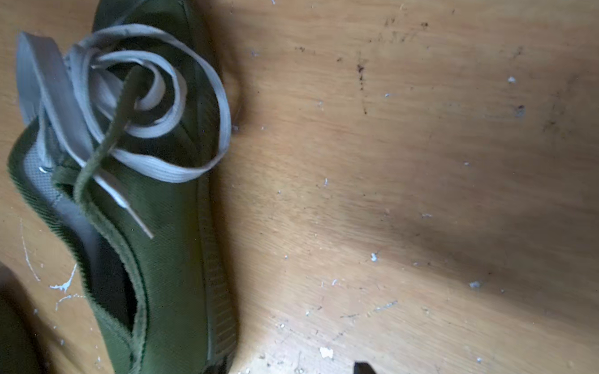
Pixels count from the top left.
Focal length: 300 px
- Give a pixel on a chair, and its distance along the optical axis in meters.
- This photo doesn't show any chair.
